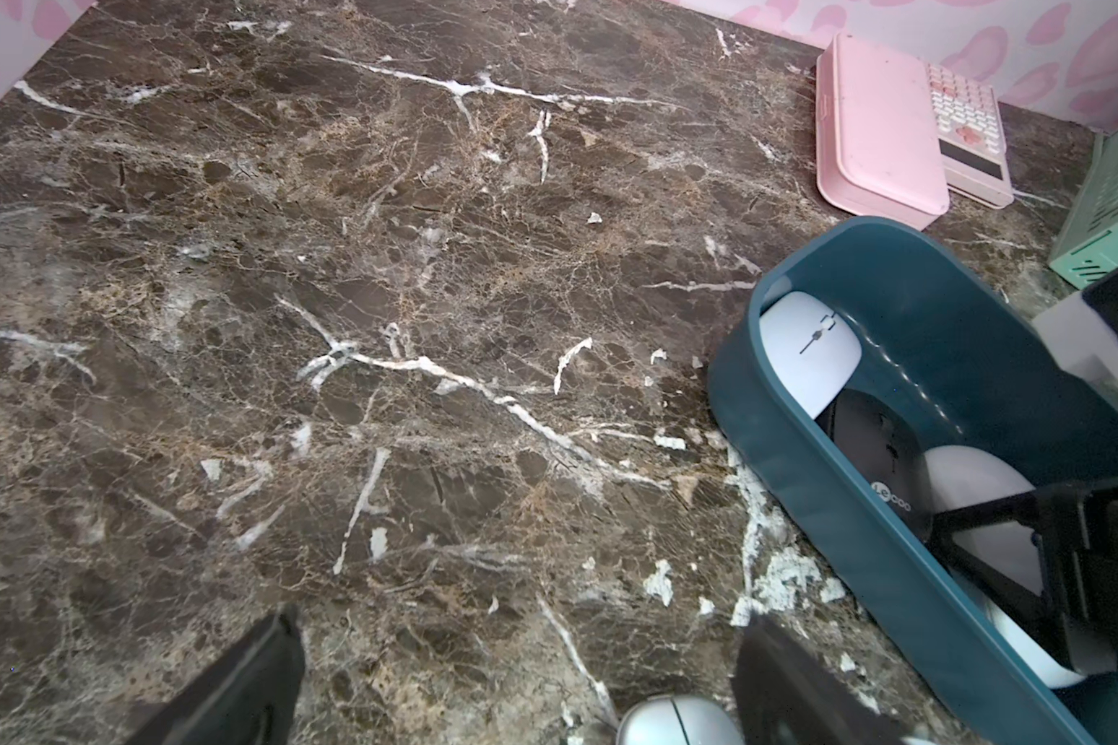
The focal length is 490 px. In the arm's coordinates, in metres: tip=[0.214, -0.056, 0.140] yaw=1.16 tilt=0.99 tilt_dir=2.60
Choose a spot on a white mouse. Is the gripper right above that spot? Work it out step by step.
White mouse: pixel (812, 346)
Spot straight below the gripper: (458, 647)
Error right in the picture: about 0.191 m
Error up in the picture: about 0.140 m
Picture right, in the arm's axes = (cos(yaw), sin(yaw)) = (cos(1.16), sin(1.16)) = (0.399, 0.917)
Picture up, in the arm's axes = (-sin(yaw), cos(yaw)) = (-0.917, 0.399)
Move = error right * picture right + error up * picture up = 0.191 * (0.399, 0.917) + 0.140 * (-0.917, 0.399) = (-0.052, 0.231) m
Target = tip + move = (0.214, -0.056) + (-0.052, 0.231) = (0.162, 0.175) m
Distance to move = sqrt((-0.052)^2 + 0.231^2) = 0.237 m
Lined up (within 0.02 m)? 0.237 >= 0.02, so no
